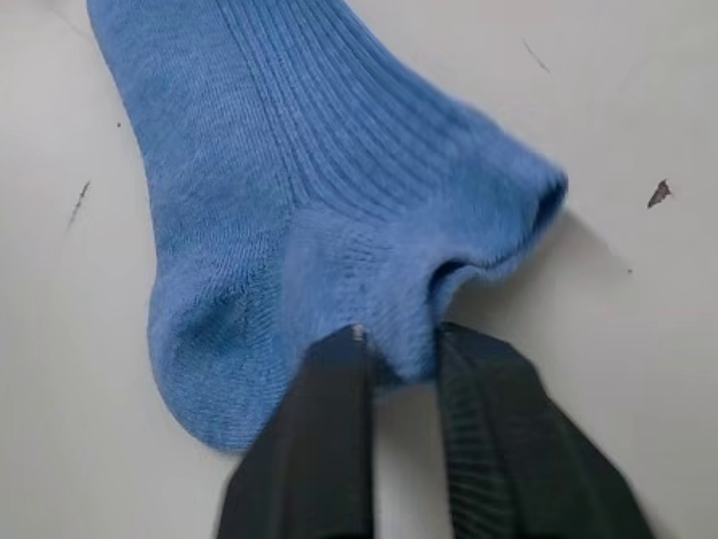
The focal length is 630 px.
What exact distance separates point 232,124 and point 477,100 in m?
0.062

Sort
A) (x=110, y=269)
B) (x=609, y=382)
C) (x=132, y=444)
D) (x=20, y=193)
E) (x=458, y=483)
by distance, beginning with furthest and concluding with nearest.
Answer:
(x=20, y=193) → (x=110, y=269) → (x=132, y=444) → (x=609, y=382) → (x=458, y=483)

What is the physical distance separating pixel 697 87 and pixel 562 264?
5.3cm

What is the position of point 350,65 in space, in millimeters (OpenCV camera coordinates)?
(-3, -51, 160)

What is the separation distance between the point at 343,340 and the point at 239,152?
0.083 metres

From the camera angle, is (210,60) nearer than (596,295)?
No

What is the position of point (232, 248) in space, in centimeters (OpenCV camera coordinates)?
(-2.9, -0.4, 14.2)

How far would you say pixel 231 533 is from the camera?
62 millimetres

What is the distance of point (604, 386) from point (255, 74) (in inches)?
4.70

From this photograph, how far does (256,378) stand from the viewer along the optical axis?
12.5 centimetres

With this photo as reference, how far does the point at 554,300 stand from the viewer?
0.118 meters

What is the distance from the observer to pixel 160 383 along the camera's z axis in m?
0.133

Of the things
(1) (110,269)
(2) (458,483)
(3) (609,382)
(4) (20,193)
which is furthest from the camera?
(4) (20,193)

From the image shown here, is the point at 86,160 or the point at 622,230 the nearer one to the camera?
the point at 622,230

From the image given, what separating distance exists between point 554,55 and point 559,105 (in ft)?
0.053

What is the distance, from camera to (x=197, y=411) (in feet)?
0.418

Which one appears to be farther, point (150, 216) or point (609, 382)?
point (150, 216)

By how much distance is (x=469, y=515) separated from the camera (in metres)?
0.072

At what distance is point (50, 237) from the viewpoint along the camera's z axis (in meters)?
0.178

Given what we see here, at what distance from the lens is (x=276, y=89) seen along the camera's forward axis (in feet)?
0.544

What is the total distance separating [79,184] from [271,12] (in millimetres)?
76

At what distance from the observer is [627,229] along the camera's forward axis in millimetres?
123

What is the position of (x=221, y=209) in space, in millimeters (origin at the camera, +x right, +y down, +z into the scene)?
(-33, -14, 150)
